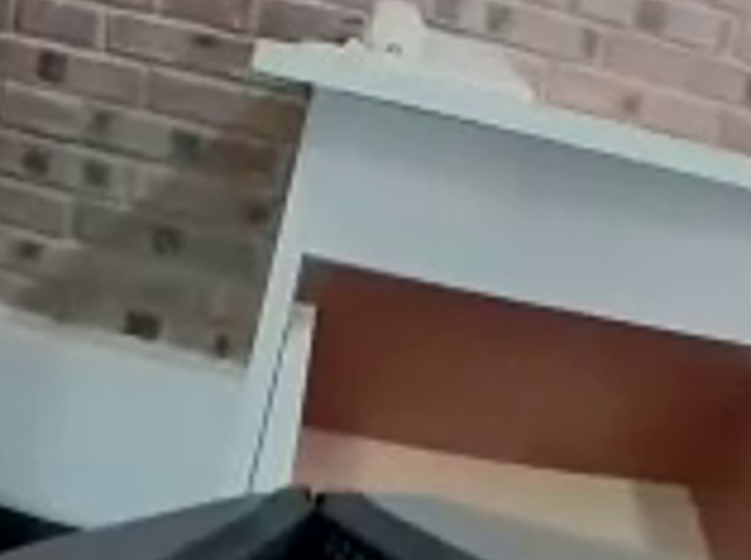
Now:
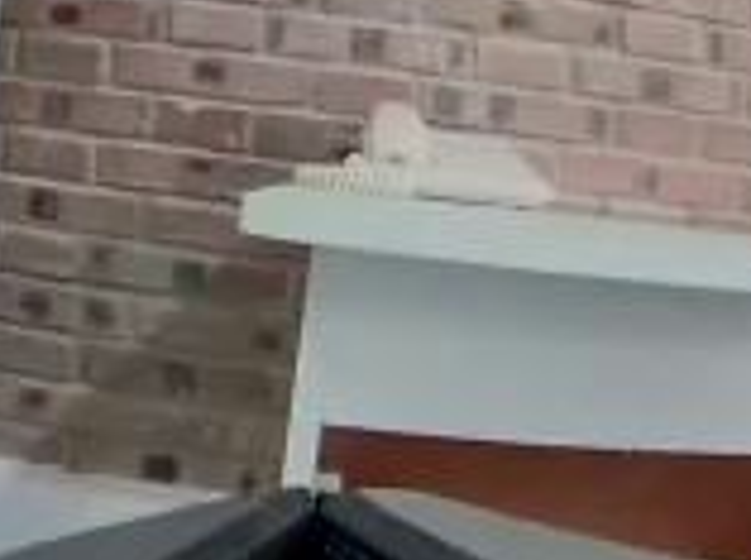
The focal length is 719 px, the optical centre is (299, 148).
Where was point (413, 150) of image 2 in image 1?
[410, 44]
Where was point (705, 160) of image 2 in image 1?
[687, 92]
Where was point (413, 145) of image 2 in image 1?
[410, 40]
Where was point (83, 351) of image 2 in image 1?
[78, 209]
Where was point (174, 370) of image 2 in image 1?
[163, 234]
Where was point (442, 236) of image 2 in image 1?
[429, 91]
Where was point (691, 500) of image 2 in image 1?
[625, 373]
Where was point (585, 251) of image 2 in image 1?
[550, 118]
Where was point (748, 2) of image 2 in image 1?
out of view
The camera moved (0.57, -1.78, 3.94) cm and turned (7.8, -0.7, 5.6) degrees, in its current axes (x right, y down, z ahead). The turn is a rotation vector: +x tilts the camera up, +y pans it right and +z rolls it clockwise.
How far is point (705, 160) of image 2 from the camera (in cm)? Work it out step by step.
Same point in image 1: (687, 92)
Lens distortion: too large to triangulate
Depth by eye: about 82.1 cm
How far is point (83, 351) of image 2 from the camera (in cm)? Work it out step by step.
Same point in image 1: (78, 209)
Lens distortion: too large to triangulate
Depth by eye: about 82.0 cm
